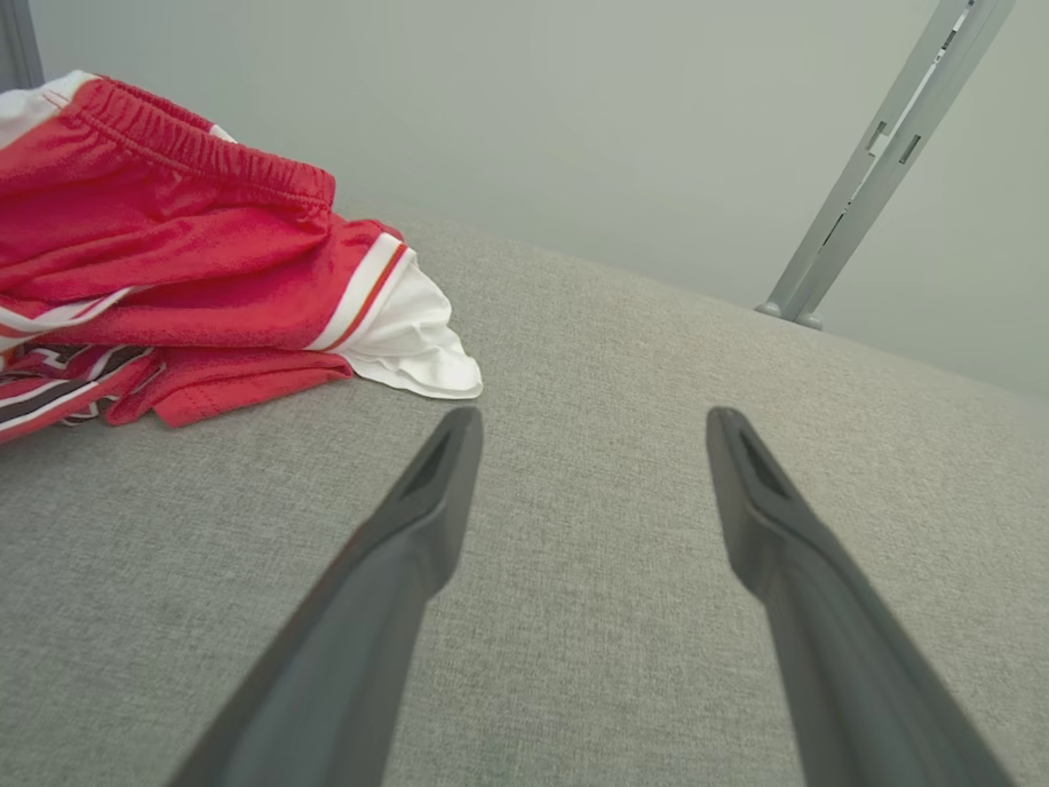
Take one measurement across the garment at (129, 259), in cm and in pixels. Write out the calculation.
True span ≈ 12.2 cm
Opposite edges: (97, 75), (158, 416)
Span in the image = √((158 − 97)² + (416 − 75)²) = 346 px
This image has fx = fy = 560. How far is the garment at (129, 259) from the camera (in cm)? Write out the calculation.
Depth = focal length × true span / span in the image = 560 × 12.2 / 346 = 19.7 cm
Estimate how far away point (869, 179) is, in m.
0.696
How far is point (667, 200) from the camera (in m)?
0.715
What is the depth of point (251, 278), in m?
0.236
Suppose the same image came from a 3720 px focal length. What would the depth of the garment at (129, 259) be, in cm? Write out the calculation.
Depth = focal length × true span / span in the image = 3720 × 12.2 / 346 = 131.2 cm
